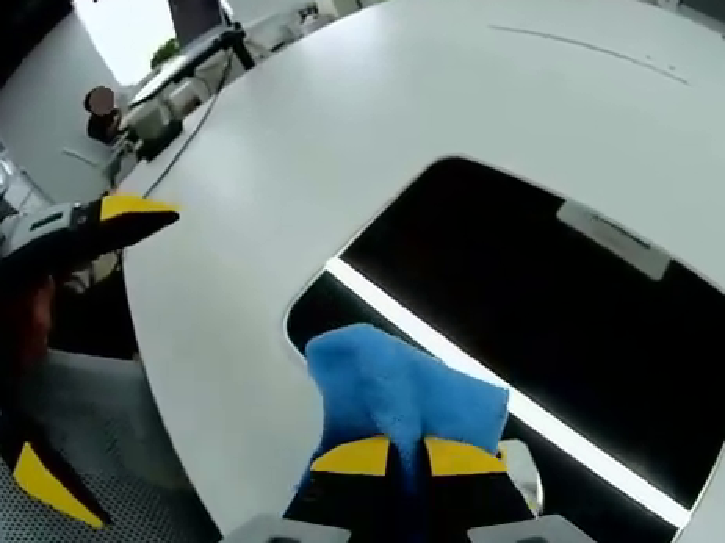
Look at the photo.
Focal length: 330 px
What's the depth to the blue cleaning cloth near (396, 396) in centimetres? No need to be exact. Number only.
Answer: 12
please estimate depth for the surface at (451, 421)
[centimetres] No need to be exact. Number only.
Answer: 11
whats closer to the camera the surface at (475, 21) or the surface at (645, 251)
Answer: surface at (645, 251)
Report the depth value at the surface at (318, 432). [centimetres] No need to be exact. Number only.
Answer: 15
distance camera the surface at (273, 191)
[centimetres] No need to be exact. Number only.
Answer: 27
